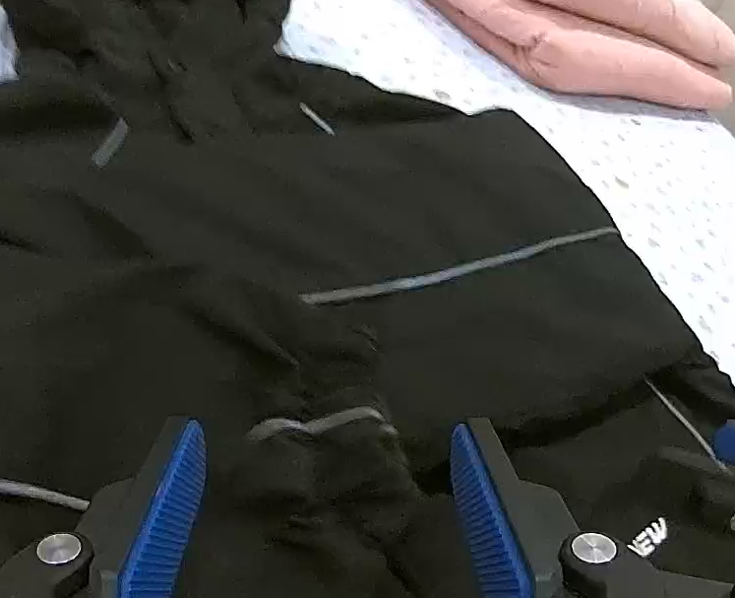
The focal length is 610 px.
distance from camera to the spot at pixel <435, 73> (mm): 599
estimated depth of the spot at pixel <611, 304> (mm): 378
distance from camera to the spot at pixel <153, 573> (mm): 78
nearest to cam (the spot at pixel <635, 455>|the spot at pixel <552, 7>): spot at pixel <635, 455>
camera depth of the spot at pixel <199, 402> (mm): 238
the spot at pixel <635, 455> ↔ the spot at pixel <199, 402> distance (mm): 230
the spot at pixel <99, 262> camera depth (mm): 266
